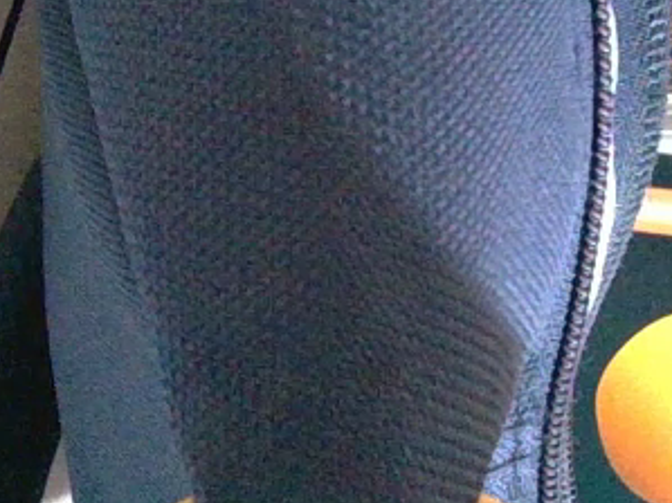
Q: What distance separates the spot at pixel (x=311, y=131) from the camera? (Unit: centimetres) Digits only.
A: 6.8
Q: Depth to the spot at pixel (x=131, y=156), please. (Unit: centimetres) Digits only.
A: 7.1
Q: Estimate the camera's range to the spot at pixel (x=239, y=169). (Unit: centimetres) Digits only.
A: 6.9
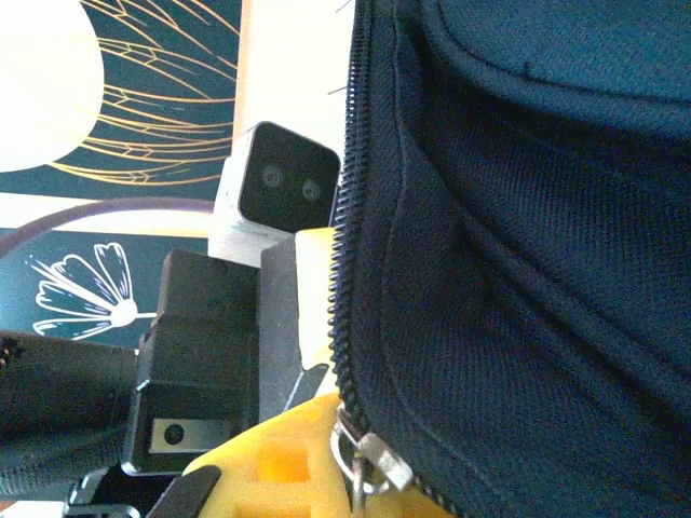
Q: What distance separates the spot at pixel (x=51, y=368) from the camera? (Unit: centimetres) Digits only.
A: 16.4
Q: Depth to the spot at pixel (x=30, y=198), please. (Unit: centimetres) Digits only.
A: 53.0
Q: Estimate the camera's range to the spot at pixel (x=245, y=272). (Unit: centimetres) Digits only.
A: 15.1
